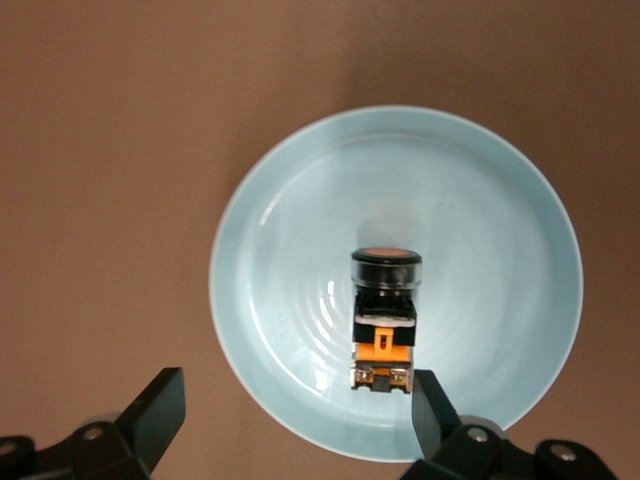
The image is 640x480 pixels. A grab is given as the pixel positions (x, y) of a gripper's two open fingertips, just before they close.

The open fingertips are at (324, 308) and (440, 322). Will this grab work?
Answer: Yes

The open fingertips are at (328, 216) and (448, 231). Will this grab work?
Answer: No

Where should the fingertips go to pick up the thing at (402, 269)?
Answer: [[332, 307], [433, 311]]

